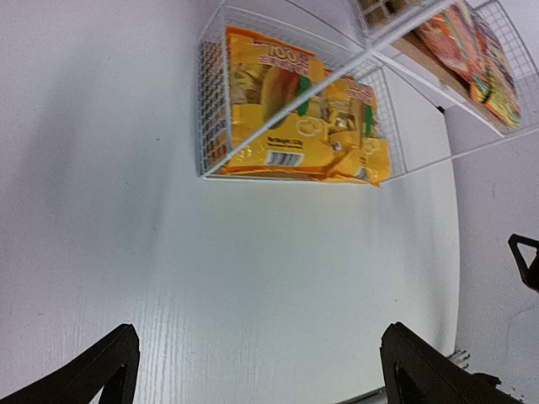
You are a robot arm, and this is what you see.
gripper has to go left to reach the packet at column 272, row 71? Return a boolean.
False
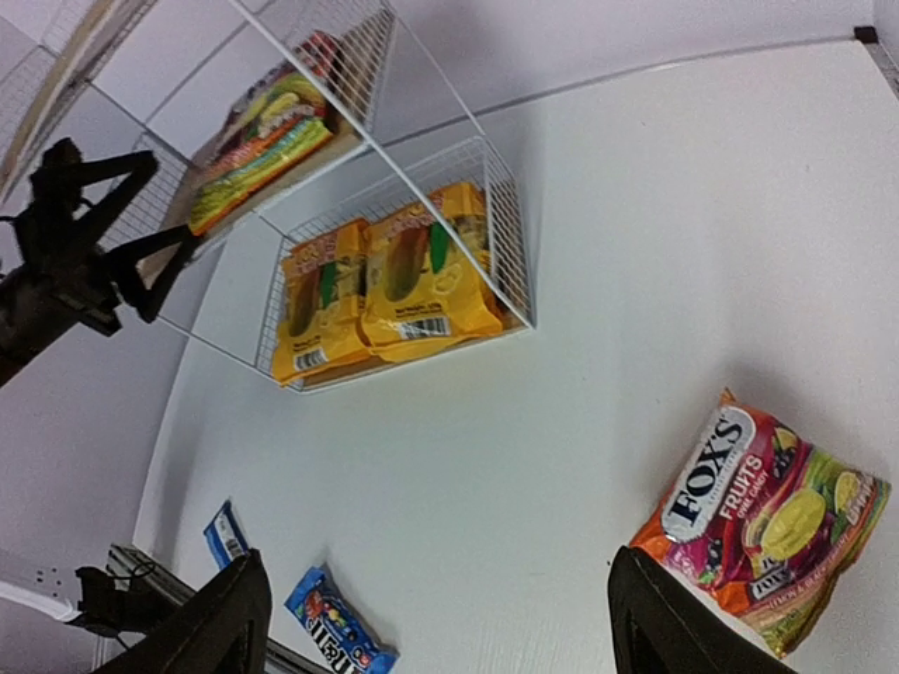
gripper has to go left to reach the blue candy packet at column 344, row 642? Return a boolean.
True
